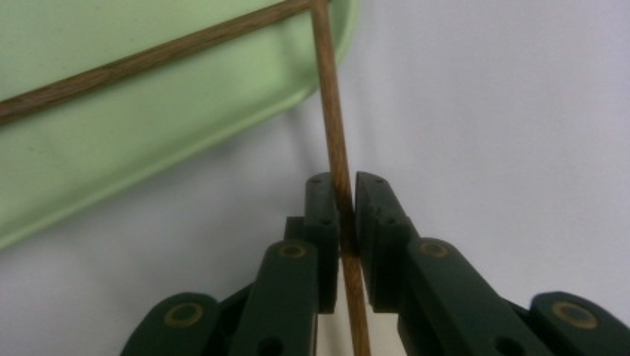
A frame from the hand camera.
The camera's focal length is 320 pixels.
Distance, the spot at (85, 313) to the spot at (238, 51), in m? ~0.102 m
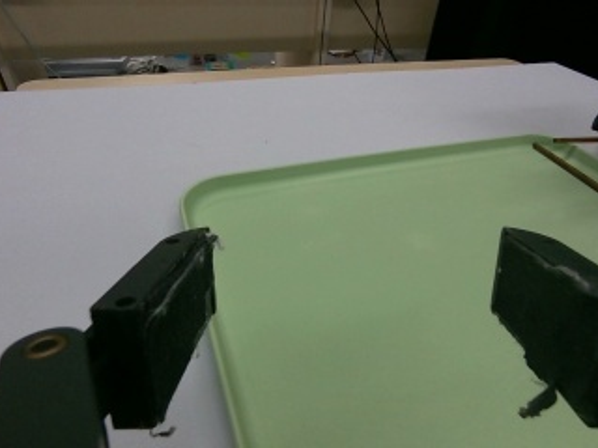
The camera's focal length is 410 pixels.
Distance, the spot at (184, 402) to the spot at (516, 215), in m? ~0.268 m
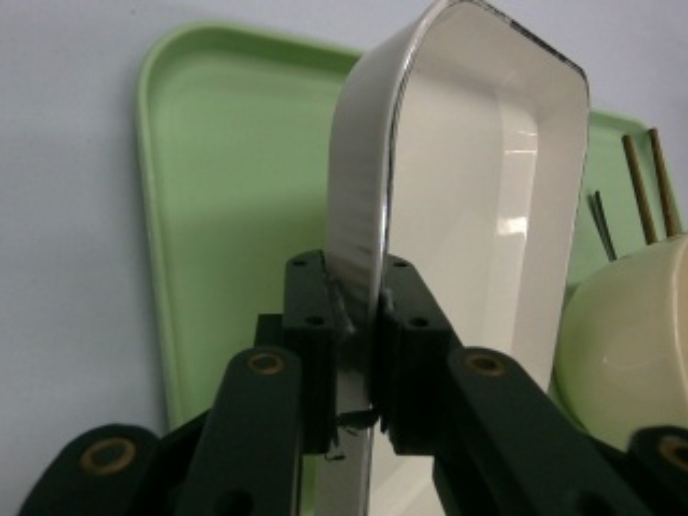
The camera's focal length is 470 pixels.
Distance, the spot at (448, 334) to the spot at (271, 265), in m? ~0.097 m
